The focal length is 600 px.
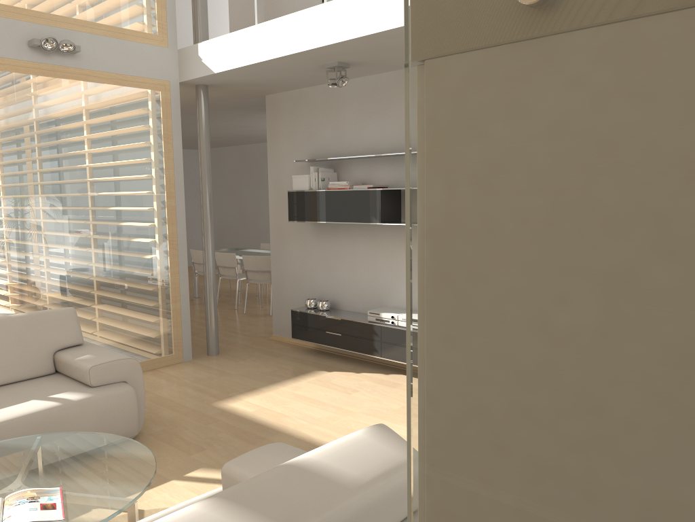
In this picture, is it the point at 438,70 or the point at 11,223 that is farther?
the point at 11,223

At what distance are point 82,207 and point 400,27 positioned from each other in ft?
10.0

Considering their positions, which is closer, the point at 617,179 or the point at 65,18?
the point at 617,179

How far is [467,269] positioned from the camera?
0.36 metres

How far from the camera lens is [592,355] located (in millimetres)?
318

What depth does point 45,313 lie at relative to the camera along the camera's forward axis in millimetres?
4188

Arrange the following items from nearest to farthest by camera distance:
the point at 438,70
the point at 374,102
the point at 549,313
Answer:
the point at 549,313 → the point at 438,70 → the point at 374,102

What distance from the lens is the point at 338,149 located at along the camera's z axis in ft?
19.4

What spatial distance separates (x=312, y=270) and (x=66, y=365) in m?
2.82

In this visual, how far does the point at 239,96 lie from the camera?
6580 millimetres

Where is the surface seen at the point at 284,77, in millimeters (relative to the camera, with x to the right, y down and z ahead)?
(-586, -1696, 5562)

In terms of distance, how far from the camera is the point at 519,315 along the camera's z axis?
34 centimetres

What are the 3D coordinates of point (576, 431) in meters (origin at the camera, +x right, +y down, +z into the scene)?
(0.12, 0.09, 0.33)

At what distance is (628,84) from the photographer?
0.29 m

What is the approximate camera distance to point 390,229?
5560 millimetres

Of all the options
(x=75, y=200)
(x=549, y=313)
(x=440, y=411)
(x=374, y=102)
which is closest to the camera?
(x=549, y=313)

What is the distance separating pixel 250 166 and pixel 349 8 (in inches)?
349

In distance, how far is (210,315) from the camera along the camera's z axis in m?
6.10

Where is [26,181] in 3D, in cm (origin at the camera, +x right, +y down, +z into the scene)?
(-255, -63, 479)

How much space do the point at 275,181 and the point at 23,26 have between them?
2.74 metres

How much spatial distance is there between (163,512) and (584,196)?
2.38 m

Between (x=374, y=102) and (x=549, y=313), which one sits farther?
(x=374, y=102)

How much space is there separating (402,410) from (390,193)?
74.6 inches
